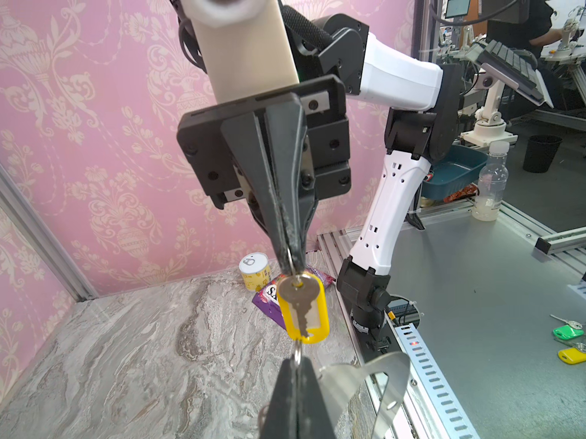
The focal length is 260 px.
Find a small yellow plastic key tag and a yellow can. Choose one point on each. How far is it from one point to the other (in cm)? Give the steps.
Small yellow plastic key tag: pixel (297, 299), depth ~ 10.6 cm
Yellow can: pixel (253, 265), depth ~ 64.4 cm
Difference in the image plane ~ 12.9 cm
Depth difference = 64.4 - 10.6 = 53.8 cm
Straight-line distance = sqrt(difference in the image plane**2 + depth difference**2) = sqrt(12.9**2 + 53.8**2) = 55.3 cm
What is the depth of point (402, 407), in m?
0.410
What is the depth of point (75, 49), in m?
0.509
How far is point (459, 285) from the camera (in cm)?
57.6
